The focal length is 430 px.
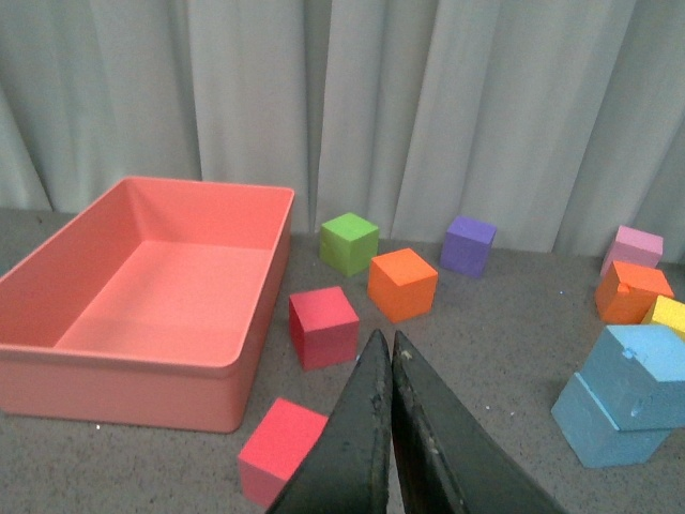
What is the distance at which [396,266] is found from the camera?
1.730 feet

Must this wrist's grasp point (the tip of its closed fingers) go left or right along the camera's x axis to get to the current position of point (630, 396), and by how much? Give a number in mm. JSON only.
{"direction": "right", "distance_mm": 219}

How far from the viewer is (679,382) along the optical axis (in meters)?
0.32

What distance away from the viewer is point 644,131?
57.8cm

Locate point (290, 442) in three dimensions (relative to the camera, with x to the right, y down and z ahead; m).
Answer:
(-0.038, 0.133, 0.317)

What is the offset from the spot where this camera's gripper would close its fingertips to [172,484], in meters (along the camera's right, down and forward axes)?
(-0.148, 0.162, 0.243)

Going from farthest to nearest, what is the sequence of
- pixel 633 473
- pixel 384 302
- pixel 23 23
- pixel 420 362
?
1. pixel 23 23
2. pixel 384 302
3. pixel 633 473
4. pixel 420 362

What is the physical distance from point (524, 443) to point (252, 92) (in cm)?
53.9

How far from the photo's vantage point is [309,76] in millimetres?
597

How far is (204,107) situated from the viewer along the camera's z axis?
0.61 metres

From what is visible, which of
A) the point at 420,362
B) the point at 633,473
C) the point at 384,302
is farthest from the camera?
the point at 384,302

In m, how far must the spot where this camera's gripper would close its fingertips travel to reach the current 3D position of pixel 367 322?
0.43

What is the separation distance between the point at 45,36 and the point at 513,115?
2.164ft

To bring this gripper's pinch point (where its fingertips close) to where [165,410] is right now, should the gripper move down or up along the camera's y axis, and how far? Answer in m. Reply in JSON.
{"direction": "down", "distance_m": 0.108}

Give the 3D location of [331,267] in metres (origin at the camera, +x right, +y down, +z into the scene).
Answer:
(-0.015, 0.005, 0.629)

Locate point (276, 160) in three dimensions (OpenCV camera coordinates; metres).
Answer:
(-0.098, -0.156, 0.643)

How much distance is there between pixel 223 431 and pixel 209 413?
0.03m

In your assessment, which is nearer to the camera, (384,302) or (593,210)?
(384,302)

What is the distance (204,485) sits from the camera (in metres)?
0.34

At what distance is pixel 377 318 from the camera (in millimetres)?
537

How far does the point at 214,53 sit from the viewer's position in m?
0.57

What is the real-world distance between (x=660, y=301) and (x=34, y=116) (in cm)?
89.8

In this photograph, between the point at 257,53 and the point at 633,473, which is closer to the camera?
the point at 633,473

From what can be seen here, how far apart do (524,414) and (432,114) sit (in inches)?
15.48

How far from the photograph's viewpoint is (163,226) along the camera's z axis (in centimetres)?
63.7

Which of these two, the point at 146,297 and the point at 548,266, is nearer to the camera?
the point at 146,297

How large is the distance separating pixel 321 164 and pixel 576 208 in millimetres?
408
